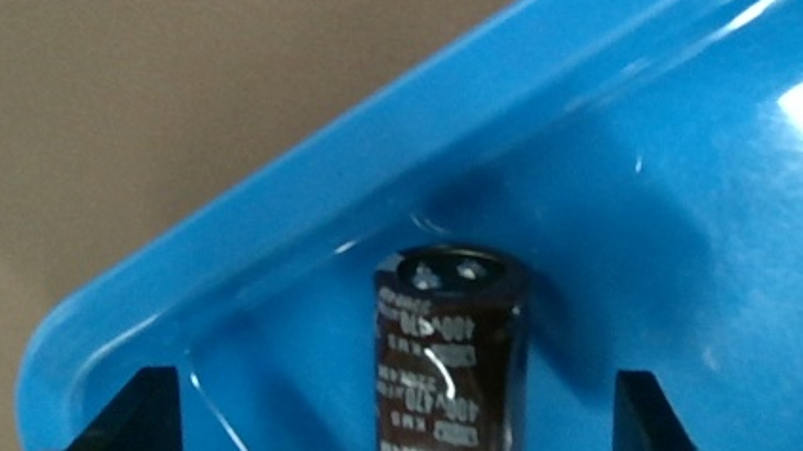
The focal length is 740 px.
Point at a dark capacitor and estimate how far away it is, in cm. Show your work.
Pixel: (453, 410)
Opposite edges: (377, 412), (520, 412)
Size in the image = 520 - 377 = 143 px
Real size ≈ 2.6 cm
Depth = focal length × real size / size in the image = 740 × 2.6 / 143 = 13.5 cm
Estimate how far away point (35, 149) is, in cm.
16.9
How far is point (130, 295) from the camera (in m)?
0.135
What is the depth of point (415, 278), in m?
0.136
